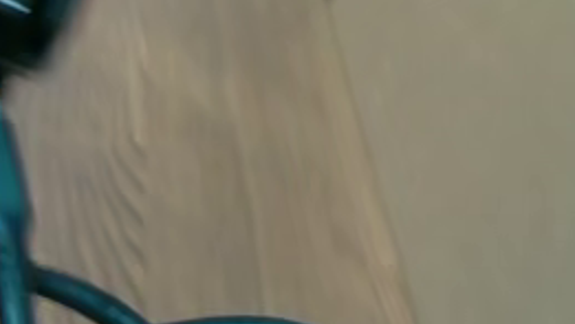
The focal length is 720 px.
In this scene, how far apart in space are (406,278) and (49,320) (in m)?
0.338

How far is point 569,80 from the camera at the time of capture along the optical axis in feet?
1.924

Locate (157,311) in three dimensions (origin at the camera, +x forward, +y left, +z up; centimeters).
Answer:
(45.4, 7.6, -9.1)

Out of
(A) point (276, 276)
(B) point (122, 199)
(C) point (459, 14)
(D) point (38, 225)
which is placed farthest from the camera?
(C) point (459, 14)

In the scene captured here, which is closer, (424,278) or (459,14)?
(424,278)

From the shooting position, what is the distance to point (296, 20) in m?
0.862

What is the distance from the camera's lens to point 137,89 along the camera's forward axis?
0.584 m

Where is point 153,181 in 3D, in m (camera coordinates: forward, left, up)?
(0.527, 0.091, -0.014)

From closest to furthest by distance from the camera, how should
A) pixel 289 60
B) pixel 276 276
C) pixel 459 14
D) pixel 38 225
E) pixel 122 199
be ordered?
pixel 38 225 < pixel 122 199 < pixel 276 276 < pixel 459 14 < pixel 289 60

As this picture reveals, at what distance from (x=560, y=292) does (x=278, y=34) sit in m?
0.435

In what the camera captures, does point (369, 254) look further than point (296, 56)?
No

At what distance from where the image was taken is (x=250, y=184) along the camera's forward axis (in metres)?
0.596

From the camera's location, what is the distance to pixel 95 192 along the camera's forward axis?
484mm

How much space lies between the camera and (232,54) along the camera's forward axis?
0.713 m

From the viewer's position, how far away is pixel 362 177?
2.369ft

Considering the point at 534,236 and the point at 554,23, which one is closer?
the point at 534,236

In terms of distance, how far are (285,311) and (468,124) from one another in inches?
10.41

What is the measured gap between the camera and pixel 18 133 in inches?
18.84

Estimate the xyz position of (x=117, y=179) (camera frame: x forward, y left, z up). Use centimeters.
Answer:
(50.5, 10.9, -1.2)

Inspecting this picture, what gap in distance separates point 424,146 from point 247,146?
182 millimetres

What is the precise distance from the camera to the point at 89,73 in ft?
1.836

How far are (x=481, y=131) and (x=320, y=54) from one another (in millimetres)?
265

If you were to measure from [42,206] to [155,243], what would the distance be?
2.85 inches
